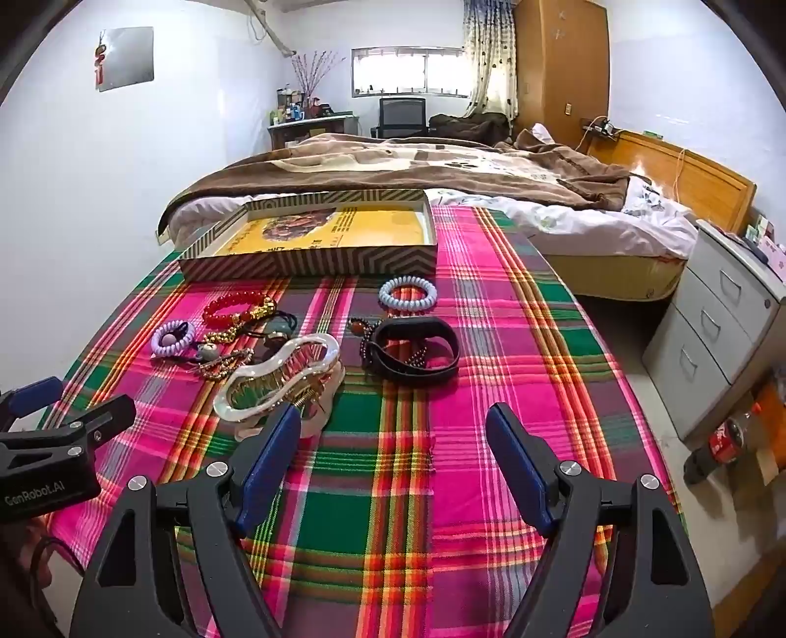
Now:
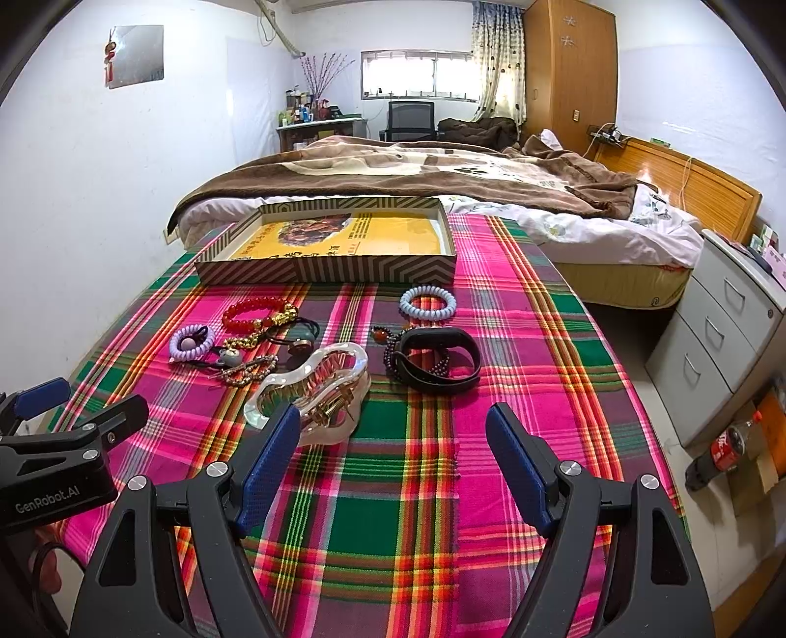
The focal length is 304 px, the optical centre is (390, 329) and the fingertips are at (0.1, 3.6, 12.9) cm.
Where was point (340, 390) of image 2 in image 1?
[309, 381]
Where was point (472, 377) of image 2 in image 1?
[450, 367]
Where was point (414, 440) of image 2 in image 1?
[388, 433]
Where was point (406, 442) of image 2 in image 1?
[379, 435]
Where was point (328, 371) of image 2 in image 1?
[302, 363]
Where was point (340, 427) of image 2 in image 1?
[311, 419]
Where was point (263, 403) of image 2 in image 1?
[233, 396]
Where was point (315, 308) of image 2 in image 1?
[294, 302]
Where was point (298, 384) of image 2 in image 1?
[270, 376]
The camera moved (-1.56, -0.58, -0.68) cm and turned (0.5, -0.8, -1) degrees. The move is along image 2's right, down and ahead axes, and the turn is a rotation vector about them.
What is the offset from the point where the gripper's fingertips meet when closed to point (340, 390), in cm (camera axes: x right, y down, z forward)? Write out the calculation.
Same point in image 1: (309, 381)
Lens distortion: small
Corrected for the turn = (309, 381) rotated by (-0.5, 0.8, 1) degrees = (312, 382)
Disparity in x = 312 - 340 = -28 px
Pixels from centre = 312 - 390 = -78 px
Depth = (focal length * move right - pixels from centre * move ahead) / disparity = (304 * (-1.56) - (-78) * (-0.68)) / (-28) = (-474.24 - 53.04) / (-28) = -527.28 / (-28) = 18.8 cm
Right of the camera ~ -3.2 cm
Down from the camera ~ 3.9 cm
From the fingertips = (right, down, depth) - fingertips = (-3.2, 3.9, 18.8) - (0.1, 3.6, 12.9) = (-3.3, 0.3, 5.9) cm
Between the fingers? no
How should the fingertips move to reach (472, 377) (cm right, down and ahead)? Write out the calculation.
Same point in image 1: (450, 367)
Lens distortion: too large to triangulate
Estimated depth ~ 20.8 cm
Right of the camera ~ 5.8 cm
Down from the camera ~ 3.4 cm
From the fingertips = (right, down, depth) - fingertips = (5.8, 3.4, 20.8) - (0.1, 3.6, 12.9) = (5.7, -0.2, 7.9) cm
Between the fingers? no
